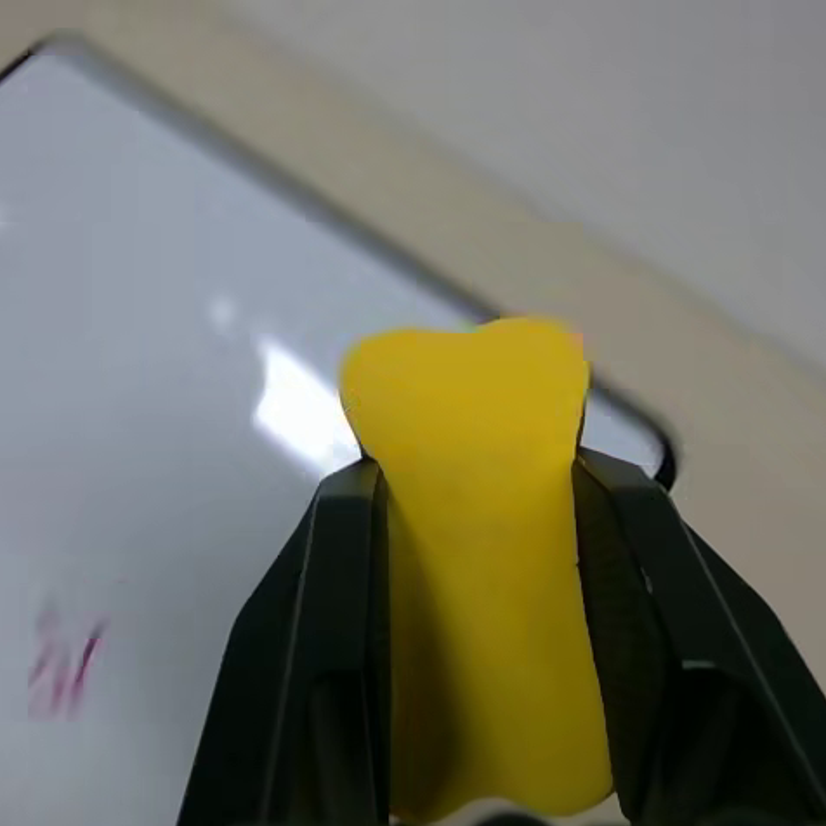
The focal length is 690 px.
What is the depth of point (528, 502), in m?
0.091
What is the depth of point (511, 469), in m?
0.093
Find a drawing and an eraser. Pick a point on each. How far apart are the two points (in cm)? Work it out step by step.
Drawing: pixel (66, 660), depth ≈ 18.2 cm
Eraser: pixel (478, 556), depth ≈ 8.9 cm
Difference in the image plane ≈ 11.1 cm
Depth difference = 18.2 - 8.9 = 9.3 cm
Straight-line distance = sqrt(difference in the image plane^2 + depth difference^2) = sqrt(11.1^2 + 9.3^2) = 14.5 cm
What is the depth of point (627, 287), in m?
0.221
